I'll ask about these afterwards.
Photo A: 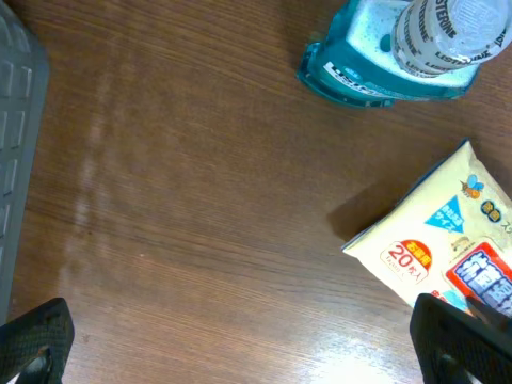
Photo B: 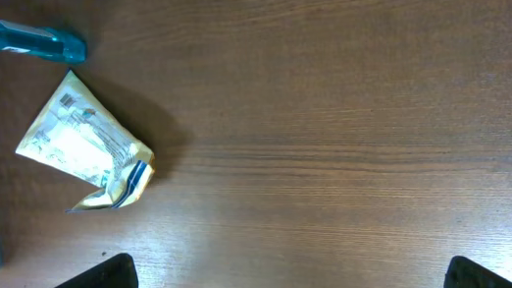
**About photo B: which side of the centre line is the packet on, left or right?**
left

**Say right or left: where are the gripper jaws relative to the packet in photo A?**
left

